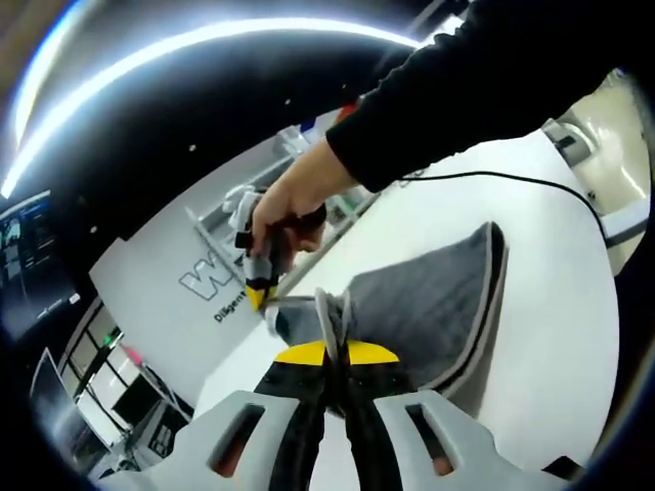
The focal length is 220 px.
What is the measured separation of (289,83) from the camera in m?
2.485

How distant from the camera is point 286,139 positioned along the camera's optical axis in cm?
270.3

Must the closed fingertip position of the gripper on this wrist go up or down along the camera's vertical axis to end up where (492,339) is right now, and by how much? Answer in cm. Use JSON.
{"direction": "down", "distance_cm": 3.0}

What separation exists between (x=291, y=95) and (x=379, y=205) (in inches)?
107.48

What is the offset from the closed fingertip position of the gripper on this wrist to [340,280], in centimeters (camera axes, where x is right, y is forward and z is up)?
(2.9, 49.5, -5.3)

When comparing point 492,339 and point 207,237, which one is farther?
point 207,237

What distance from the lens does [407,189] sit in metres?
0.962

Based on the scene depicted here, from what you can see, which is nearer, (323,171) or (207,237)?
(323,171)

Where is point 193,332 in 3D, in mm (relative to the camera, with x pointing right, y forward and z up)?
(-1633, 2057, -1051)

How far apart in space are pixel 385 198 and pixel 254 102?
238.0 centimetres

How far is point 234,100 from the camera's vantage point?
204.8cm

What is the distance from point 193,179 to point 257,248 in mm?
3028

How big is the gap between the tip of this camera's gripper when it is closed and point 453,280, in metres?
0.161

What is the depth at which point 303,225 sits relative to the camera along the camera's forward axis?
313 mm

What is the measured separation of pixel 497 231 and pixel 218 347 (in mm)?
2791

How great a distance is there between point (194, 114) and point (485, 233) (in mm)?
2685

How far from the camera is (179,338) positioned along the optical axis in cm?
192.8

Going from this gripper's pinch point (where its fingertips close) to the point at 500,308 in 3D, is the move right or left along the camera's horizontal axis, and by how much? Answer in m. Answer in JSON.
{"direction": "right", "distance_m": 0.162}

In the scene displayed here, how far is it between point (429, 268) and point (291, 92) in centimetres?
347.1

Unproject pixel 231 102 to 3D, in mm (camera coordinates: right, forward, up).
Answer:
(-1213, 2034, 1737)

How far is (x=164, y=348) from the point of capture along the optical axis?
1755 mm

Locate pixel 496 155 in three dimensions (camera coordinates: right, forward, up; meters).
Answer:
(0.426, 0.401, 0.228)

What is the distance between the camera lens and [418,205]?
0.642 metres

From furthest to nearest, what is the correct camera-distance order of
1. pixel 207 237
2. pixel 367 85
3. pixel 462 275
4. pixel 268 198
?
pixel 367 85, pixel 207 237, pixel 268 198, pixel 462 275

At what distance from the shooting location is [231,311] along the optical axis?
2396 mm

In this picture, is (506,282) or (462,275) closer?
(506,282)

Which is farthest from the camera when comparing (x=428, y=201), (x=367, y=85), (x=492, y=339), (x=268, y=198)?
(x=367, y=85)
